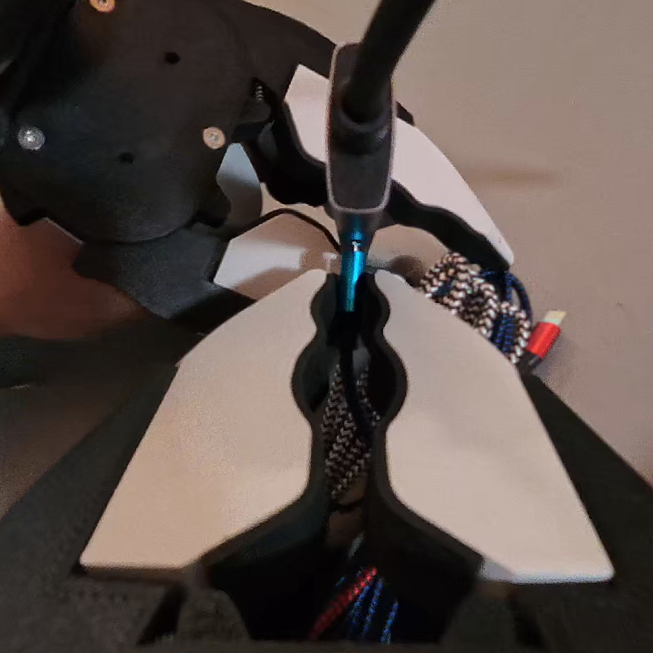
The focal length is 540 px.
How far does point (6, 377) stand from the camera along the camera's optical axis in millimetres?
253

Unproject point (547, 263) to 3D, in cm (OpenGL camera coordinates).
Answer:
(8.4, 2.4, -20.1)

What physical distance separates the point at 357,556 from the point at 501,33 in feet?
0.80

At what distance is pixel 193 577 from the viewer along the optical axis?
0.07 metres

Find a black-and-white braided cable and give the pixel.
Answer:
[342,424]

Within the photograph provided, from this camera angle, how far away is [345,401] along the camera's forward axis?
0.510 feet

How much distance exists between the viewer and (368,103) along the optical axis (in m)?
0.09

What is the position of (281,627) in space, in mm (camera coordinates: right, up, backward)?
(-13, -95, -175)

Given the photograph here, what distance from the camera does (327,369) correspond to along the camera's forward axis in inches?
4.67

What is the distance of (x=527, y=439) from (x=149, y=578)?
0.184ft

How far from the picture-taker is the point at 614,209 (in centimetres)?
20.1

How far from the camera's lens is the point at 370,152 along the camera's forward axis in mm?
86

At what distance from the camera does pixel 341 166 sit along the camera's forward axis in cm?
9.8
